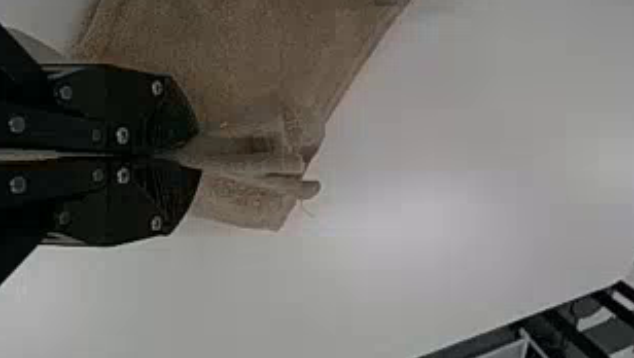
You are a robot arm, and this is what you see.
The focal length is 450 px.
Looking through the camera, the towel @ (248, 21) is about 29.2 centimeters away.
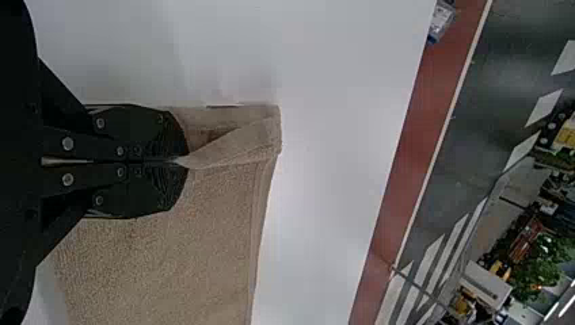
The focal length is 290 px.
Looking through the camera, the brown towel @ (170, 263) is about 25.7 centimeters away.
